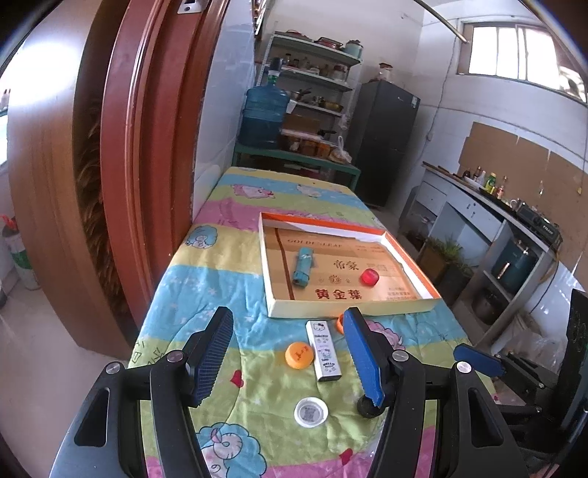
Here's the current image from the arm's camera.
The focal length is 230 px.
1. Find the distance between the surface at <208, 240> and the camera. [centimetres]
I'd say 36.7 centimetres.
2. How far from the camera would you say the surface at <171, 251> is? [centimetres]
The camera is 34.4 centimetres from the surface at <171, 251>.
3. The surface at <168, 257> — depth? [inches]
Approximately 13.7 inches.
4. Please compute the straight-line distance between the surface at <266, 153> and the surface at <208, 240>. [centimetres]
Approximately 102.9 centimetres.
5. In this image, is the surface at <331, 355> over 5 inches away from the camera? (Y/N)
Y
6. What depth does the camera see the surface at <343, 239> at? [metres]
Roughly 0.483 metres from the viewpoint.
